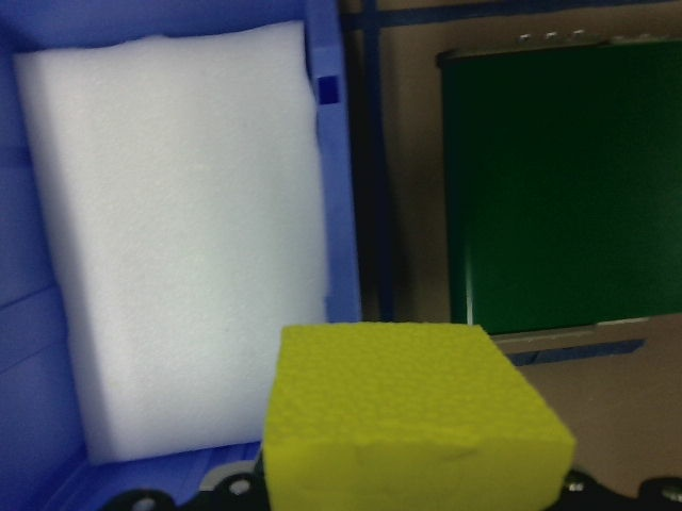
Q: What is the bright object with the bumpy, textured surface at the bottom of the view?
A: a yellow foam-like block
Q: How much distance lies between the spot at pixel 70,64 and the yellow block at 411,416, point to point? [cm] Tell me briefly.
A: Around 29.5 centimetres.
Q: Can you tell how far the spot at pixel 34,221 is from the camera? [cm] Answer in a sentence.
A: Its depth is about 30.4 centimetres.
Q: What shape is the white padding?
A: It is roughly rectangular, with slightly uneven edges.
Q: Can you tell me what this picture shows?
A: A robot gripper appears to hold a textured yellow block near a blue bin lined with white padding, with a flat dark green object lying on a brown surface marked with blue tape.
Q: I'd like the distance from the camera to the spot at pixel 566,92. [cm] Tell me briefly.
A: Around 25.2 centimetres.
